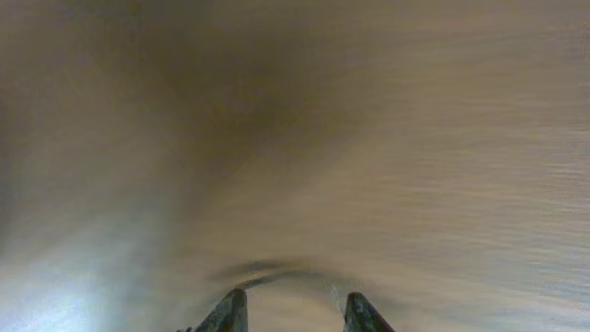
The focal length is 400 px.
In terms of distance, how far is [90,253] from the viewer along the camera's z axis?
21.3cm

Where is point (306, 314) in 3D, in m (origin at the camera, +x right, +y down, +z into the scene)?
(0.005, 0.067, 0.182)

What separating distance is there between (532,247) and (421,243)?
0.04m

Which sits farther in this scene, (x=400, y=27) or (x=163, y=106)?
(x=163, y=106)

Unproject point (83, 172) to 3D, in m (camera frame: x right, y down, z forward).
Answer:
(-0.114, 0.003, 0.217)

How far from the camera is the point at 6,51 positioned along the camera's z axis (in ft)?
0.77

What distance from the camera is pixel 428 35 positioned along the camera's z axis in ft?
0.57

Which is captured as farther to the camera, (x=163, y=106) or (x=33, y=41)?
(x=33, y=41)

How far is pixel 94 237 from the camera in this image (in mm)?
213

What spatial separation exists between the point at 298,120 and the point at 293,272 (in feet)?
0.23

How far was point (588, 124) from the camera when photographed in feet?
0.51

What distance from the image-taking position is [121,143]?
0.21 metres

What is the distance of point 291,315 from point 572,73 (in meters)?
0.16

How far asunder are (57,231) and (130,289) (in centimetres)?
5.5

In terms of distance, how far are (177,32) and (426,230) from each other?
6.11 inches

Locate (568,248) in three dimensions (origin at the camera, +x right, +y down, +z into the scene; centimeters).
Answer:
(10.8, 3.3, 15.5)

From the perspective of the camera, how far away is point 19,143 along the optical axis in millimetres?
229

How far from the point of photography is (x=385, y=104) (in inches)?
6.95

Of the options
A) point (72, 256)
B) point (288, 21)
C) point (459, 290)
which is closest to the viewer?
point (459, 290)

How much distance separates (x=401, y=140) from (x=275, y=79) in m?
0.07

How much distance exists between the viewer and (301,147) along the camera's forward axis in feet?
0.61

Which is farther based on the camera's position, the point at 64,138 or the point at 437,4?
the point at 64,138

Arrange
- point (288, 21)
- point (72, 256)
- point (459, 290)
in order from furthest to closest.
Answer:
point (72, 256)
point (288, 21)
point (459, 290)
